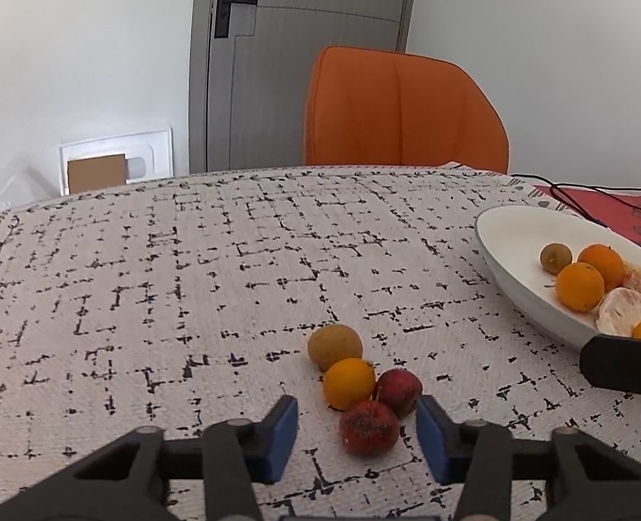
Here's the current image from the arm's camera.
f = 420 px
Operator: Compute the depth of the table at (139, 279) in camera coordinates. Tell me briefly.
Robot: Approximately 26.3 centimetres.
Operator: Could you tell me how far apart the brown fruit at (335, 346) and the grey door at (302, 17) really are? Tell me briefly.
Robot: Just about 158.9 centimetres.
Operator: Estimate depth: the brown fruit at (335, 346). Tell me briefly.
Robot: I'd estimate 19.9 centimetres.
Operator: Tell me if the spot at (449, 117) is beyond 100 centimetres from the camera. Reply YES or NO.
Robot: NO.
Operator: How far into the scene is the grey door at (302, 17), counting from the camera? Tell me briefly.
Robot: It's about 143.1 centimetres away.
